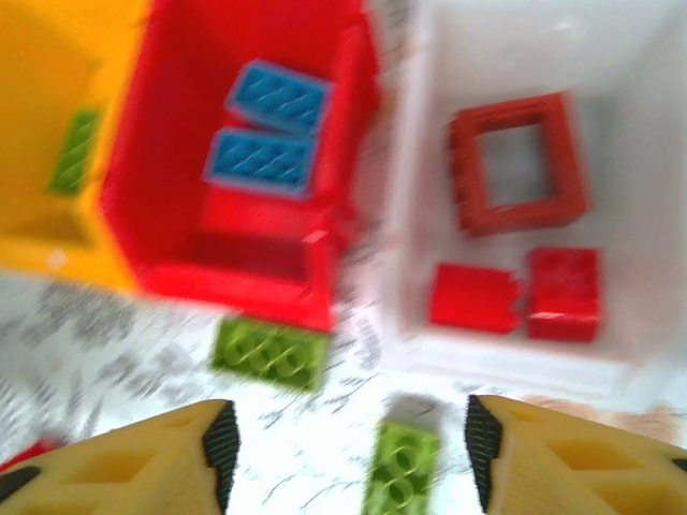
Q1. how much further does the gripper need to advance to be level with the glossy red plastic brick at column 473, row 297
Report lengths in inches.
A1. About 4.1 in.

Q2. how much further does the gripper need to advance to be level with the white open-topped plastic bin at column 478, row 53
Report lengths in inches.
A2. About 6.7 in.

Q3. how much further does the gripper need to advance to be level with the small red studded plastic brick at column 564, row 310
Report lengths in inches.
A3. About 4.1 in.

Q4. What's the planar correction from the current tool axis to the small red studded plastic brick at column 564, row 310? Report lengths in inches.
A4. Right 4.2 in and down 1.5 in.

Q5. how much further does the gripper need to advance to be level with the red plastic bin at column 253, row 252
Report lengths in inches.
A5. About 6.8 in.

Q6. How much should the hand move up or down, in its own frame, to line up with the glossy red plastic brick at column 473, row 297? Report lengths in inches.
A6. Down 1.3 in.

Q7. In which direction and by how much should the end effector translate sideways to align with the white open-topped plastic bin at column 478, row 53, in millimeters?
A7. Right 69 mm.

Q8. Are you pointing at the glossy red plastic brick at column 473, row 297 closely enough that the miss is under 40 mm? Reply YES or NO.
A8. NO.

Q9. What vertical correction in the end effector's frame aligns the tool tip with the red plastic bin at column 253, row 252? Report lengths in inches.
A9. Down 1.5 in.

